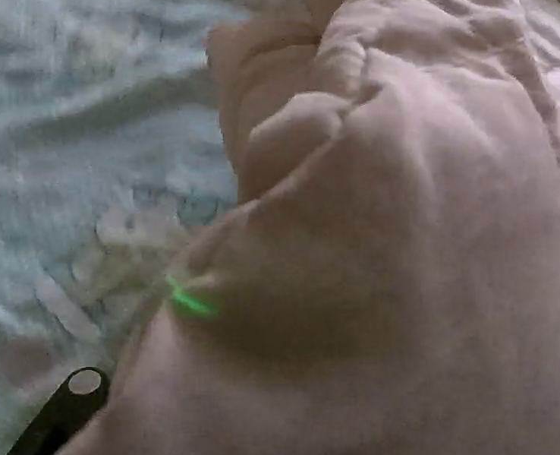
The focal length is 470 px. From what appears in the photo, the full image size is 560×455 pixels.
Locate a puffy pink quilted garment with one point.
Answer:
[408, 123]

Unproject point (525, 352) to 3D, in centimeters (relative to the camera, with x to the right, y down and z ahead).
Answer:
(3.6, 2.1, 6.3)

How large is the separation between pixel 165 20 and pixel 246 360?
34.2cm

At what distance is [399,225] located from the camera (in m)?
0.070

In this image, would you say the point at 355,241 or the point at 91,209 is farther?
the point at 91,209

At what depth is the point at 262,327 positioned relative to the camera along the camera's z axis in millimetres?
67

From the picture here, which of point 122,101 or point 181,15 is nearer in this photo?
point 122,101

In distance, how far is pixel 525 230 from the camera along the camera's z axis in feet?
0.235

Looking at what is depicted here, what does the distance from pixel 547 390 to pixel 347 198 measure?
0.044m

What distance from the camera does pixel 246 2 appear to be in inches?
14.16

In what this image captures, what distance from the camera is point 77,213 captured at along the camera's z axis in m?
0.261

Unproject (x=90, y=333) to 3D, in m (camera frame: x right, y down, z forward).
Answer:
(-0.100, 0.056, 0.224)

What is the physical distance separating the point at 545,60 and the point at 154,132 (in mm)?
372

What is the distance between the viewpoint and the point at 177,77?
0.308m

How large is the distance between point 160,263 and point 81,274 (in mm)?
46

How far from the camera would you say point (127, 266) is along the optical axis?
24.8 cm

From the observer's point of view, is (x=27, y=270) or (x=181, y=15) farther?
(x=181, y=15)

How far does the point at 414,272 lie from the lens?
0.222ft
